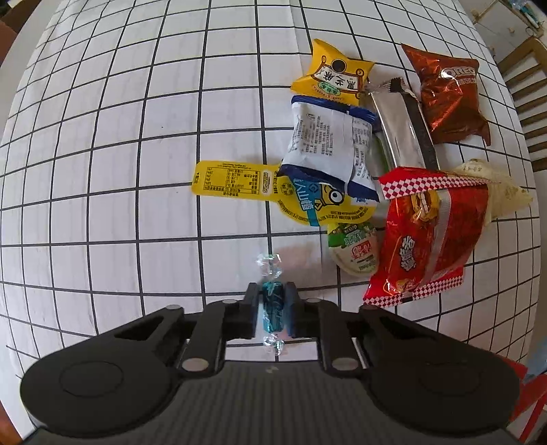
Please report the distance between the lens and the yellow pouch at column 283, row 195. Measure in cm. ~15.5 centimeters.
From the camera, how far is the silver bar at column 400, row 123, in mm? ~163 millimeters.
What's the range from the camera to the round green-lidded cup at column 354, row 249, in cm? ~15.9 centimeters.
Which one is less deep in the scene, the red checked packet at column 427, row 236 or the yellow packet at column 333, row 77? The red checked packet.
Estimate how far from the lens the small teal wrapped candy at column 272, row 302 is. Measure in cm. ~14.2 centimeters.
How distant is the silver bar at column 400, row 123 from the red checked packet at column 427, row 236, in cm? ~8.8 centimeters.
